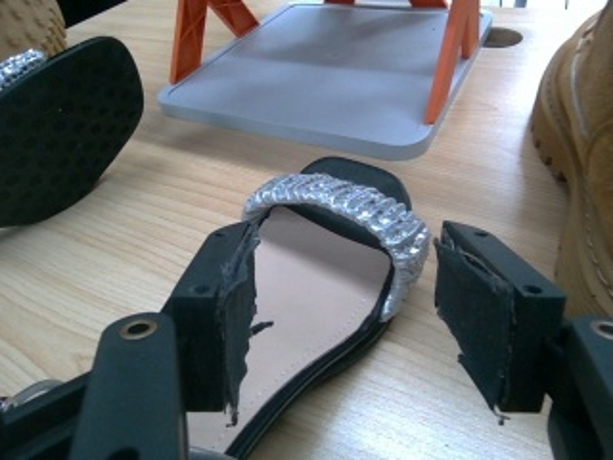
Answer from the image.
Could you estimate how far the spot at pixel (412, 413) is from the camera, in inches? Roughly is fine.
About 7 inches.
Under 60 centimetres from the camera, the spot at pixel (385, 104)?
Yep.
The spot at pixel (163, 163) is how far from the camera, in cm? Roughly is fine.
About 31 centimetres.
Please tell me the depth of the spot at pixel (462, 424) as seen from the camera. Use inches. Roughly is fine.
About 6 inches.
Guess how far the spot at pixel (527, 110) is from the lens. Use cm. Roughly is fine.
About 30 centimetres.
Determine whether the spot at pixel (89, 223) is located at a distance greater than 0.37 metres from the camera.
Nope.
